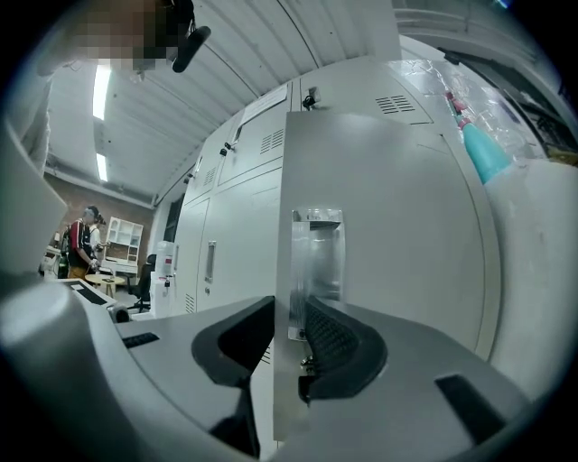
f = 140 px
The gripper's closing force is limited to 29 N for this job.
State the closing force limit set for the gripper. 29 N
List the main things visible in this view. Metal cabinets, gripper jaws, ceiling lights, people, shelf
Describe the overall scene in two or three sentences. A gripper with two dark jaws is positioned at the edge of a pale metal cabinet door, in front of a row of similar cabinets. People stand near a white shelf in the background on the left. Bright strip lights hang from a ridged white ceiling.
For this photo, is the spot at pixel (268, 104) or the spot at pixel (368, 201) closer to the camera? The spot at pixel (368, 201).
How big is the depth gap between the spot at pixel (251, 232) and the silver recessed handle at (316, 257)? 15.2cm.
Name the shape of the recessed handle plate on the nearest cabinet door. Tall rectangle
